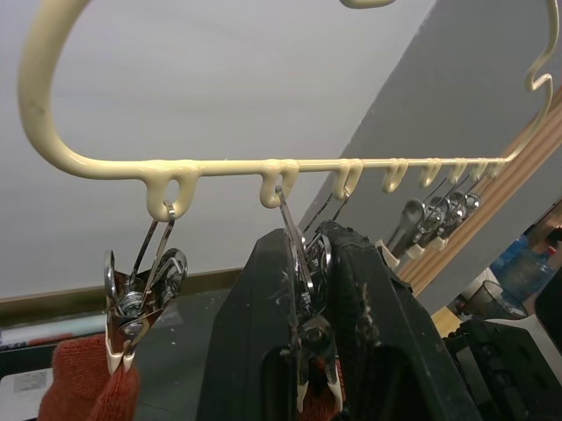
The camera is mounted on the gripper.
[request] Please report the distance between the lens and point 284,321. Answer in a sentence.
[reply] From where the picture was taken, point 284,321 is about 2.4 inches away.
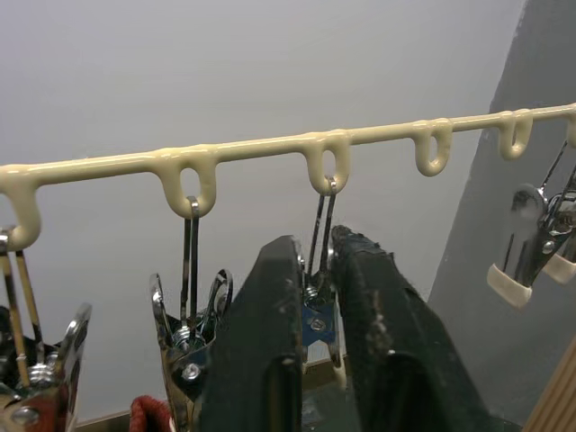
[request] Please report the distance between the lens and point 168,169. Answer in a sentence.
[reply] From where the picture was taken, point 168,169 is about 4.4 inches away.
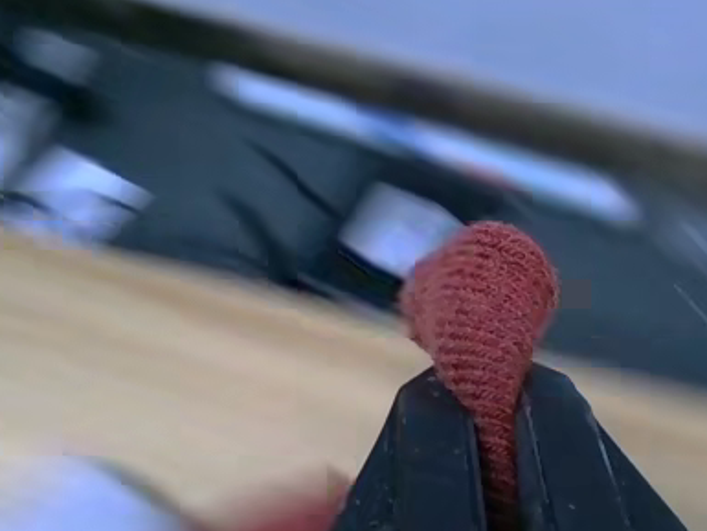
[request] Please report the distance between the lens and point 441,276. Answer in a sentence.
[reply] From where the picture was taken, point 441,276 is about 3.4 inches away.
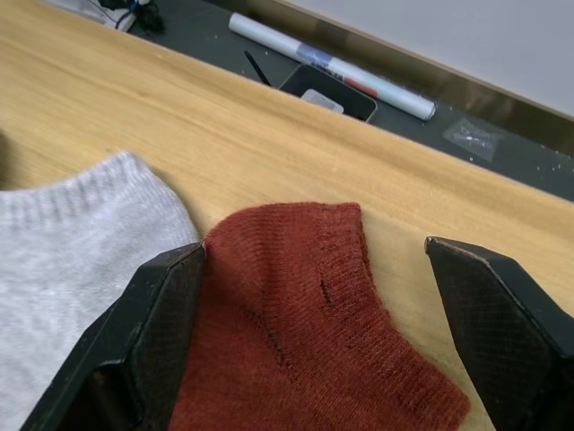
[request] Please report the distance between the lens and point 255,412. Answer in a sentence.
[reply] From where the picture was taken, point 255,412 is about 3.5 inches away.
